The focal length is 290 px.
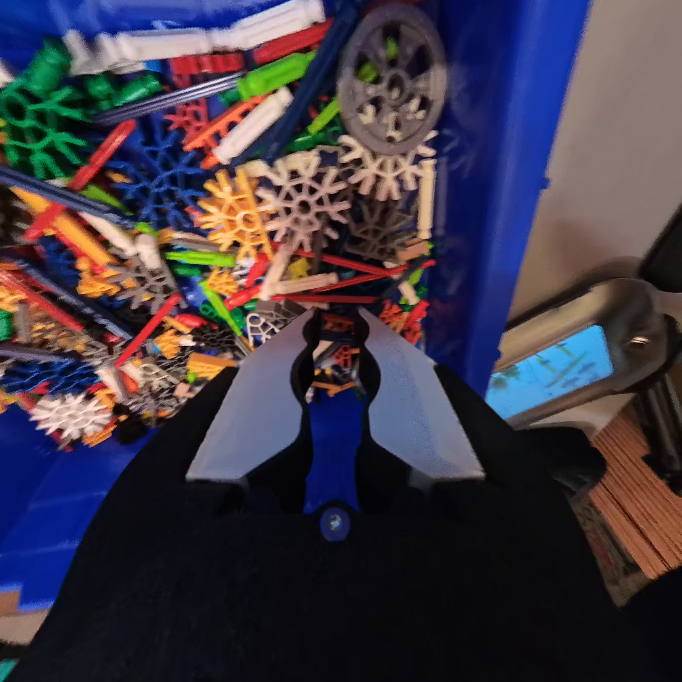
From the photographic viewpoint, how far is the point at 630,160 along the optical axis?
13.4 centimetres

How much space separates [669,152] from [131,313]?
0.268 meters

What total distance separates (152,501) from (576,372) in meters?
0.243

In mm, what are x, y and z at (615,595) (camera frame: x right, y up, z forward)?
(1795, -1667, 1872)

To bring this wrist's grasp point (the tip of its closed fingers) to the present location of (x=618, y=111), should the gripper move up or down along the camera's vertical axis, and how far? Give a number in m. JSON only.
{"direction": "up", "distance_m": 0.082}

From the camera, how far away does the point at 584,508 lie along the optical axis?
2026 millimetres

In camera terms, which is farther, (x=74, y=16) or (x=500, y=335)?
(x=500, y=335)

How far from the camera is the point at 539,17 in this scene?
66mm

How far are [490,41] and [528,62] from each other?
0.016 metres

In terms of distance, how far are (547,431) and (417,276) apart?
0.770 ft

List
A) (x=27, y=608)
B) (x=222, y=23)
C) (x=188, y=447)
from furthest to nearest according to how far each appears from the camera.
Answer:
1. (x=27, y=608)
2. (x=222, y=23)
3. (x=188, y=447)

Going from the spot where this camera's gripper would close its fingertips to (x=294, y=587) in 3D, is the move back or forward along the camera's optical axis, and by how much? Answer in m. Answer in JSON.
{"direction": "back", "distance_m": 0.108}

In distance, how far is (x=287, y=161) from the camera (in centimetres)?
11.2

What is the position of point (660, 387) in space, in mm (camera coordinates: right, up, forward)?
(299, -44, 268)

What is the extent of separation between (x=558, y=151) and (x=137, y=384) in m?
0.256

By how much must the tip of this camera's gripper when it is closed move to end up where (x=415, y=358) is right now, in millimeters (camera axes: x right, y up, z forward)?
(25, -22, -53)

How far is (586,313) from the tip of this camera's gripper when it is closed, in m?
0.150

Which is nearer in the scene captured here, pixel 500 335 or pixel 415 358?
pixel 415 358

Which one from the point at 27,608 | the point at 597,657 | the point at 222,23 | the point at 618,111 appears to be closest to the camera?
the point at 597,657

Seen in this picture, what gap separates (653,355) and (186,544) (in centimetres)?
27.5

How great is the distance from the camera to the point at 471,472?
64mm

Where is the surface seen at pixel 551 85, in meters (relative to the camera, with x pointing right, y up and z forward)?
(0.054, 0.066, 0.073)

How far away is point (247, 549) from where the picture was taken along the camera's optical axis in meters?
0.048

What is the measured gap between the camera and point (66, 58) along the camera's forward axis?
80mm

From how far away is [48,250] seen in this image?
117 mm

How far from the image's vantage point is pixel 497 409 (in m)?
0.219
